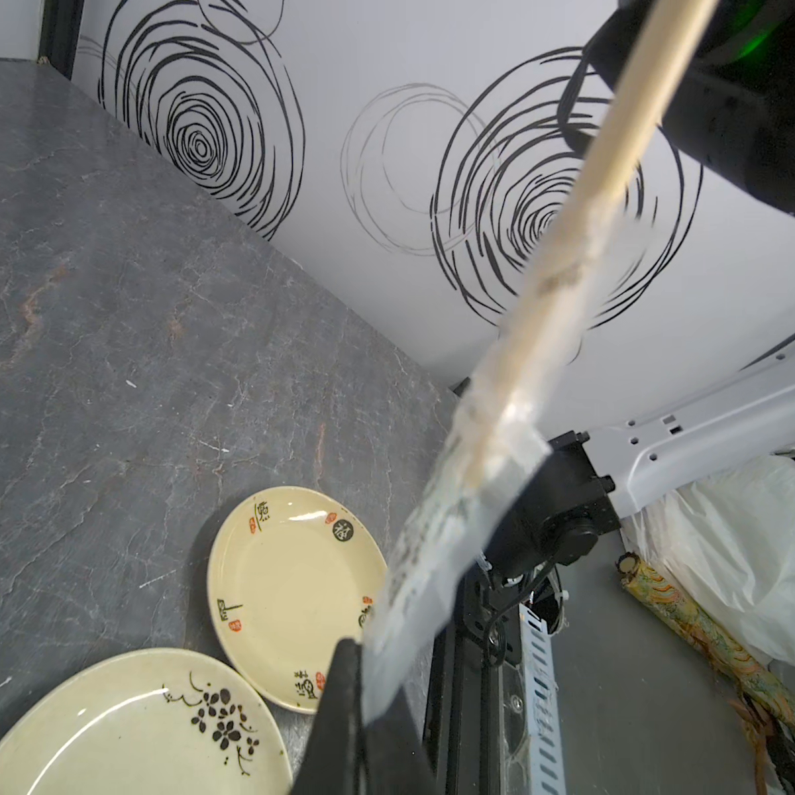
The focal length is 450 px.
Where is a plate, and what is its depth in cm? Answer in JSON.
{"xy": [295, 558], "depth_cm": 34.2}
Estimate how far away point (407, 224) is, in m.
0.621
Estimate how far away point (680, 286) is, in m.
0.580
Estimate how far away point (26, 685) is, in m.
0.219
